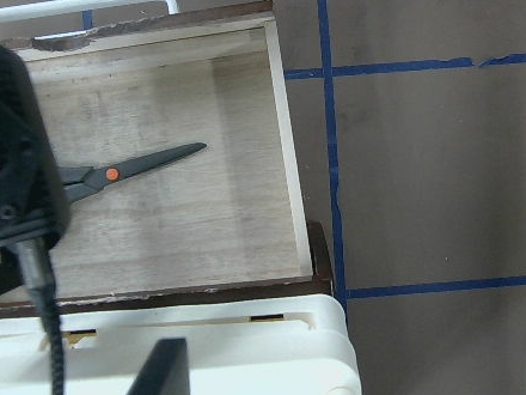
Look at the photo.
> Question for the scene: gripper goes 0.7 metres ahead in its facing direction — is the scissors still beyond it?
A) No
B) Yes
A) No
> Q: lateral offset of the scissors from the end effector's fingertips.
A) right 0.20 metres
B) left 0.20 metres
B) left 0.20 metres
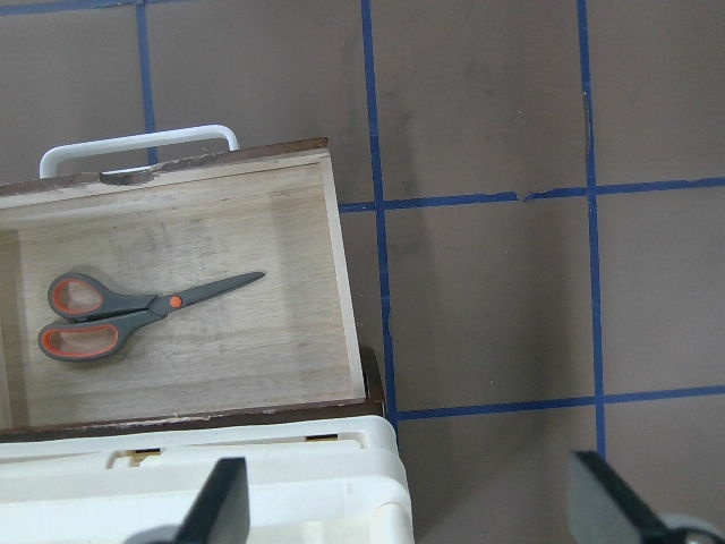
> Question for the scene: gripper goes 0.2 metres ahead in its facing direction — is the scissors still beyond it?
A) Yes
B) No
A) Yes
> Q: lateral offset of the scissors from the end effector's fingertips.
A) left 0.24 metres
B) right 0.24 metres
A) left 0.24 metres
